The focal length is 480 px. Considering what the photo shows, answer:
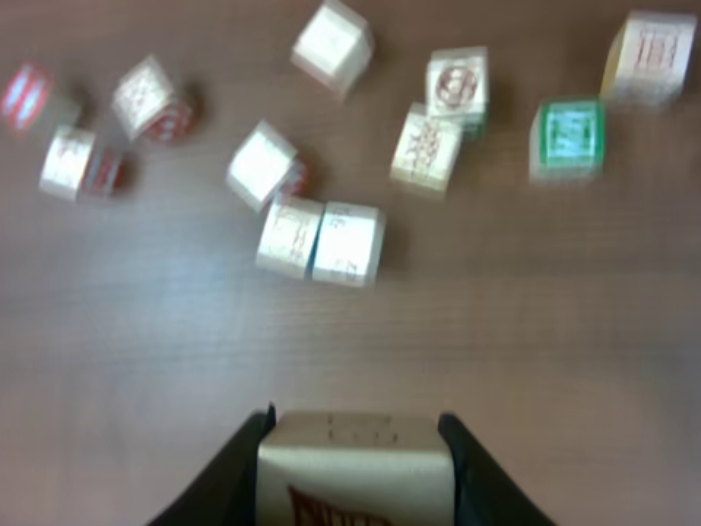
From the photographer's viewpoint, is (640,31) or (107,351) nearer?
(640,31)

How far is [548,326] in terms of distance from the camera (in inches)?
10.19

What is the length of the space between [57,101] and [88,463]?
9.63 inches

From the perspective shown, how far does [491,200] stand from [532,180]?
2.5 centimetres

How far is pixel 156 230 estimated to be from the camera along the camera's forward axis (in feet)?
1.043

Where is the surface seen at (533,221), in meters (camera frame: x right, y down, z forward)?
(0.103, -0.023, 0.264)

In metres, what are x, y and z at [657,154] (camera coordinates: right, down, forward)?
(0.166, -0.059, 0.251)

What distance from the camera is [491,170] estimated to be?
10.67 inches

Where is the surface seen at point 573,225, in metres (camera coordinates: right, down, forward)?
(0.123, -0.021, 0.259)

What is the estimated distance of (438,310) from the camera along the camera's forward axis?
273mm

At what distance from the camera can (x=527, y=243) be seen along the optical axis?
26.4 centimetres

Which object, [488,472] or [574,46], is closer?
[488,472]

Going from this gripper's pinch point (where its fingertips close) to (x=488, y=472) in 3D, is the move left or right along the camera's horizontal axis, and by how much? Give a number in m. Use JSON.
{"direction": "right", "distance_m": 0.019}

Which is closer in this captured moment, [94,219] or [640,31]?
[640,31]

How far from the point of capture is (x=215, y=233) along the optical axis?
1.011 ft

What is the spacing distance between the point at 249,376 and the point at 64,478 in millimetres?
154

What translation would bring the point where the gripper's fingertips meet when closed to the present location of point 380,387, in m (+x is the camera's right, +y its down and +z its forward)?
(0.017, 0.038, 0.183)

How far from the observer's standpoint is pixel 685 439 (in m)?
0.240

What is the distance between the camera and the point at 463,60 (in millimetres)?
248

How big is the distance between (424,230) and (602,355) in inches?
4.64

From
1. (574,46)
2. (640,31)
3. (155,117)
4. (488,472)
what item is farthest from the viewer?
(155,117)

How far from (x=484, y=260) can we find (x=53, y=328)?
0.295 m

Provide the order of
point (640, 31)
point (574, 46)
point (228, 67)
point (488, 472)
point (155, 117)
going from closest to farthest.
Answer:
1. point (488, 472)
2. point (640, 31)
3. point (574, 46)
4. point (155, 117)
5. point (228, 67)

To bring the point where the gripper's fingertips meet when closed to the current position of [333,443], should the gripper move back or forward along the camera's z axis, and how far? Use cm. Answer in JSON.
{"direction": "back", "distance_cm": 1.9}

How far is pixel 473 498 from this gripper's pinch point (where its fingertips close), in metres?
0.034

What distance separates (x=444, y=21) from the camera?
28.2 centimetres

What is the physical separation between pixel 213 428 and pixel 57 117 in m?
0.236
